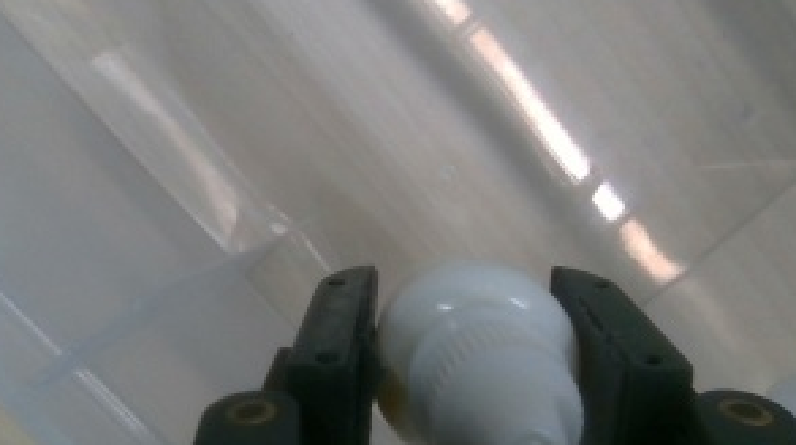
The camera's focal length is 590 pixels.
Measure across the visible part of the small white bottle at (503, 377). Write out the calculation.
Real size ≈ 2.8 cm
Edges: (384, 377), (577, 377)
Size in the image = 577 - 384 = 193 px
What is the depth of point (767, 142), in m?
0.179
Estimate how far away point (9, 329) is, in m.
0.190
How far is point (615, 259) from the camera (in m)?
0.186
